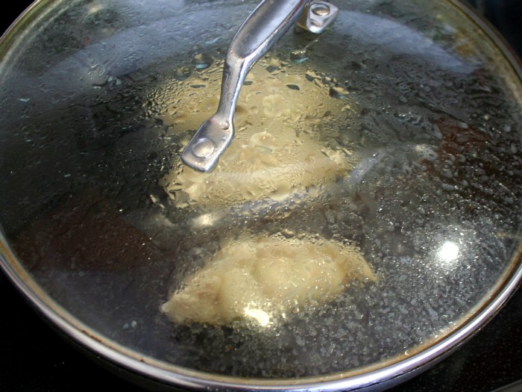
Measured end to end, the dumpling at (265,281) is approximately 90 mm.
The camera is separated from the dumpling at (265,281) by 348 mm.
